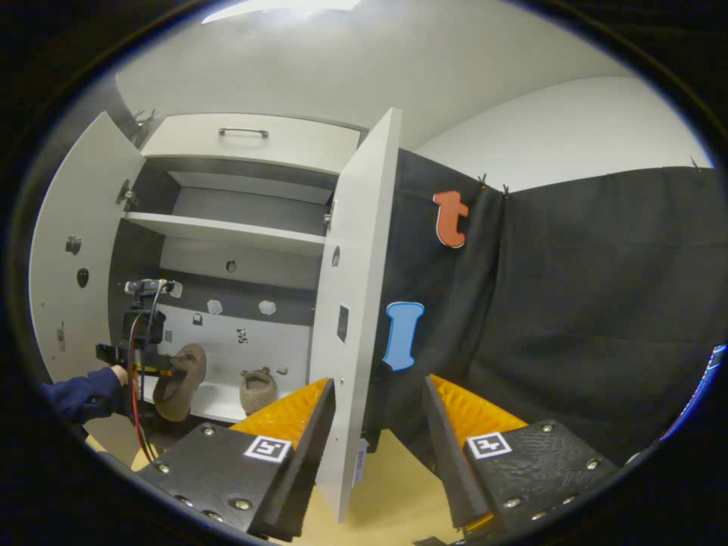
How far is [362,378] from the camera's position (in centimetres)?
20.2

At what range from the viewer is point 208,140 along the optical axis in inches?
14.34

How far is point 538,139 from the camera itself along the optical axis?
113.3 centimetres

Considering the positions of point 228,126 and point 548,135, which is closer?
point 228,126

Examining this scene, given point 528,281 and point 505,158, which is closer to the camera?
point 528,281

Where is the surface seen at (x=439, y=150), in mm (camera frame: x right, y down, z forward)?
(735, -1398, 2088)

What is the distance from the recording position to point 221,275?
62.7 cm

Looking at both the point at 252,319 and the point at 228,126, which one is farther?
the point at 252,319

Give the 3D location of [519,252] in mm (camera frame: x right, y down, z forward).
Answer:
(668, -103, 900)

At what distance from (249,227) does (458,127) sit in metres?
2.497

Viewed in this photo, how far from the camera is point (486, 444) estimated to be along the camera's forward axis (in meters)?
0.057

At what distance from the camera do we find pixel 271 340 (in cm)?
66.4

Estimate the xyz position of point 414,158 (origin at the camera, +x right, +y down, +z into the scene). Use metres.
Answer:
(0.214, -0.573, 0.951)

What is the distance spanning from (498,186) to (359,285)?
4.553 feet

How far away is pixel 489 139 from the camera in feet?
5.065

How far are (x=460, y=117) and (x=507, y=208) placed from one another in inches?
66.73

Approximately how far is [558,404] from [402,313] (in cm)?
72.2

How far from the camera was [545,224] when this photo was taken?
2.712 ft

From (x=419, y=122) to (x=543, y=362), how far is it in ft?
8.515

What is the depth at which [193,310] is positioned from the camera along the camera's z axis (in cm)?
58.9

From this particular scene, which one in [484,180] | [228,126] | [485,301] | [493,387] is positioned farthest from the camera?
[484,180]

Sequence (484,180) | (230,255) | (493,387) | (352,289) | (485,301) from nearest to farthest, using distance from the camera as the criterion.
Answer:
1. (352,289)
2. (230,255)
3. (493,387)
4. (485,301)
5. (484,180)

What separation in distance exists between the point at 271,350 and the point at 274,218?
445 mm
